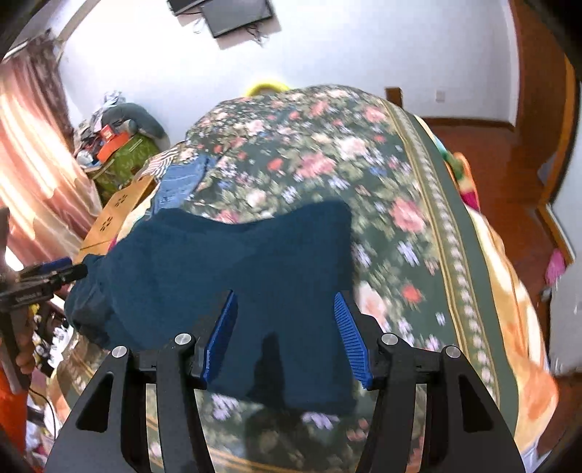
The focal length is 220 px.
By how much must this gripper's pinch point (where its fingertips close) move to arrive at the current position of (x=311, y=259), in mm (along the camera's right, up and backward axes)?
(22, 21, -70)

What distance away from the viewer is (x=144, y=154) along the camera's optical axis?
4.634 ft

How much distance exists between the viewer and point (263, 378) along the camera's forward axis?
15.0cm

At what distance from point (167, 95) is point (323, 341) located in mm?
1836

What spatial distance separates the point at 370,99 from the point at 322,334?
0.522 metres

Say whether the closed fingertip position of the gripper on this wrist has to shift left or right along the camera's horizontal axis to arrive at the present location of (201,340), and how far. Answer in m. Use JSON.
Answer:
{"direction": "left", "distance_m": 0.033}

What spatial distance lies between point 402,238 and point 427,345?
12.9 centimetres

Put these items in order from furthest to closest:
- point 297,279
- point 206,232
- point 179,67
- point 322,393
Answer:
point 179,67 > point 206,232 > point 297,279 > point 322,393

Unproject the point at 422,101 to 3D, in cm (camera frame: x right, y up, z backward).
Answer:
(100.3, 103.4, -117.6)

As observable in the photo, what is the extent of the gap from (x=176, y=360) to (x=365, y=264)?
20.1 centimetres

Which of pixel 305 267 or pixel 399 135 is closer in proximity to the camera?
pixel 305 267

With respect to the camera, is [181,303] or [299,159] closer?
[181,303]

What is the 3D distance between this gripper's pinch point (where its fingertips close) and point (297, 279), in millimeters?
65

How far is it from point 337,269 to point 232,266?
107 millimetres

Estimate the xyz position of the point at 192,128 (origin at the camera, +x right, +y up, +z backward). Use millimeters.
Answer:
(-362, 439, -738)

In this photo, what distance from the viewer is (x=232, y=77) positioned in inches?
46.55

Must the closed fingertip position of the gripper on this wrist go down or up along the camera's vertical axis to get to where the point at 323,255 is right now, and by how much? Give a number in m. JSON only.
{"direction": "up", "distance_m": 0.025}

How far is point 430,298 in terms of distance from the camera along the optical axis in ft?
0.607

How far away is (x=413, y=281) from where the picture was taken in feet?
0.662

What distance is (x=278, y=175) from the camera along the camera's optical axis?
1.188 ft

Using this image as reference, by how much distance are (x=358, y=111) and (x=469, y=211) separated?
32.8cm

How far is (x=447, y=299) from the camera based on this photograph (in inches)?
6.99

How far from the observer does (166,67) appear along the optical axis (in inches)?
41.75

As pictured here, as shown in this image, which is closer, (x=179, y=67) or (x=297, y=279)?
(x=297, y=279)

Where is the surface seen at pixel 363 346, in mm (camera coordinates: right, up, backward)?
(29, -39, -73)

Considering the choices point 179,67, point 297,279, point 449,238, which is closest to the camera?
point 297,279

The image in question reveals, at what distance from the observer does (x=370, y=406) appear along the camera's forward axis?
5.04 inches
